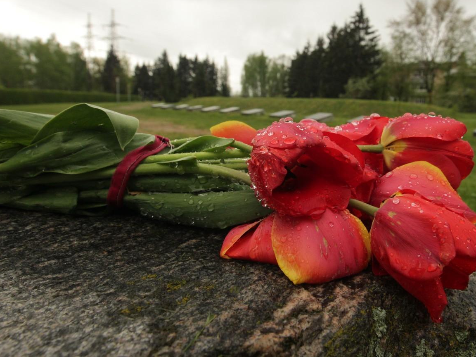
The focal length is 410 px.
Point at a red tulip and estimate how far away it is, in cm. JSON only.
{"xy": [303, 244], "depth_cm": 22.8}
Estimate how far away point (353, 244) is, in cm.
23.8
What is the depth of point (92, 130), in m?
0.32
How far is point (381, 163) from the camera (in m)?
0.31
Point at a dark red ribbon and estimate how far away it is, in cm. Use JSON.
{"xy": [130, 168], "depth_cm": 31.0}
